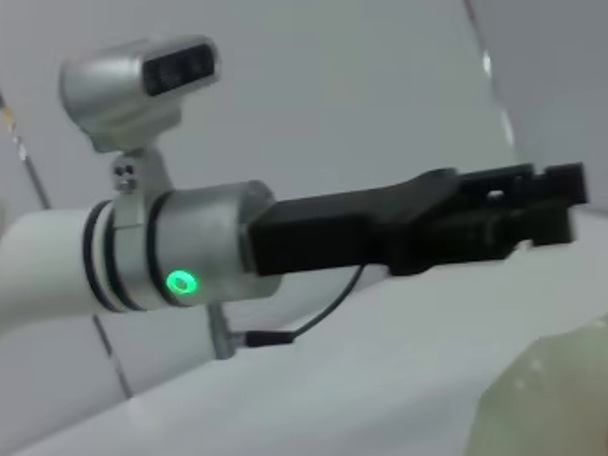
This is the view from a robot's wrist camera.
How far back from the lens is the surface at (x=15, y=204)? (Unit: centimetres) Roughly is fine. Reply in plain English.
From the lens, the surface at (x=15, y=204) is about 85 centimetres away.
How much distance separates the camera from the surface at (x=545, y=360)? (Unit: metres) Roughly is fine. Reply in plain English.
The depth of the surface at (x=545, y=360) is 0.57 metres.
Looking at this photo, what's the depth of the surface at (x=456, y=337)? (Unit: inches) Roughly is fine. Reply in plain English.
The range from the camera to the surface at (x=456, y=337) is 31 inches.
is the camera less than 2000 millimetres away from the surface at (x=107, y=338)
Yes
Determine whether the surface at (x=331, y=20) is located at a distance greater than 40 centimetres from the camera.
Yes
